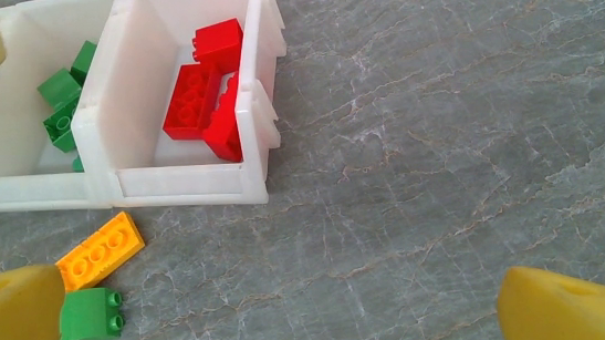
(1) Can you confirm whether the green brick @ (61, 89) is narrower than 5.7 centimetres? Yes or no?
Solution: Yes.
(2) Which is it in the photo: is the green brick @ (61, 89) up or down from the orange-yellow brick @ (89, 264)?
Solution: Up.
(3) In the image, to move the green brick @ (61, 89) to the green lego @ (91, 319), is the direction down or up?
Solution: Down.
